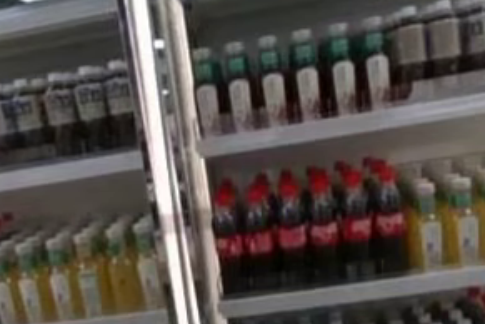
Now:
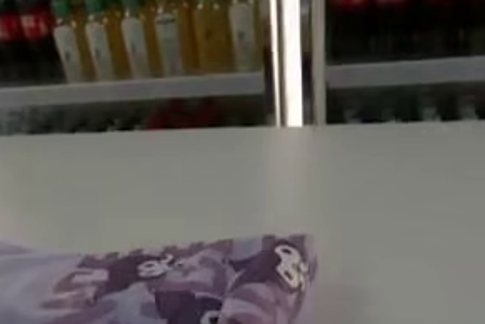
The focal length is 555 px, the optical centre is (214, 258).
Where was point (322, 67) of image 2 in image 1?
[216, 302]
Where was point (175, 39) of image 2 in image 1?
[95, 288]
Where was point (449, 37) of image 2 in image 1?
[308, 274]
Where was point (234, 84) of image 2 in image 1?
[145, 320]
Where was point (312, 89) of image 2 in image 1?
[209, 320]
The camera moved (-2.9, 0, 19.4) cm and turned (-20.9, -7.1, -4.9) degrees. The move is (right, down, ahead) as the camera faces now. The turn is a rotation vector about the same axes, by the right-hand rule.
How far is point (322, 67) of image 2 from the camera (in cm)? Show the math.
Match in image 1: (216, 302)
Lens distortion: small
Without the rotation = (216, 302) rotated by (20.9, 7.1, 4.9) degrees = (292, 98)
Parallax in y = 98 − 67 = 31 px
Pixels from centre = 98 − 258 = -160 px
Depth = (focal length × move down − pixels from centre × move ahead) ÷ parallax = (555 × 0 − (-160) × 19.4) ÷ 31 = (0 − (-3104)) ÷ 31 = 3104 ÷ 31 = 100.1 cm
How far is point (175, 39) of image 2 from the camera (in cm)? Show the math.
Match in image 1: (95, 288)
Lens distortion: small
Without the rotation = (95, 288) rotated by (20.9, 7.1, 4.9) degrees = (169, 73)
Parallax in y = 73 − 39 = 34 px
Pixels from centre = 73 − 258 = -185 px
Depth = (focal length × move down − pixels from centre × move ahead) ÷ parallax = (555 × 0 − (-185) × 19.4) ÷ 34 = (0 − (-3589)) ÷ 34 = 3589 ÷ 34 = 105.6 cm
